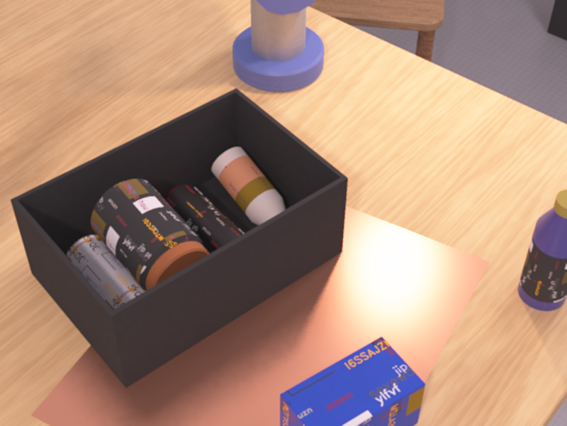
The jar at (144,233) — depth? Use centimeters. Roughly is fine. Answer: 96 centimetres
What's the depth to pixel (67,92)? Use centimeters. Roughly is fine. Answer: 131 centimetres
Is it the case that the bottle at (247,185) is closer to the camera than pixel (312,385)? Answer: no
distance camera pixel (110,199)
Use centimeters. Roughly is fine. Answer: 99 centimetres
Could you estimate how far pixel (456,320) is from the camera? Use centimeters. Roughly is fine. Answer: 104 centimetres
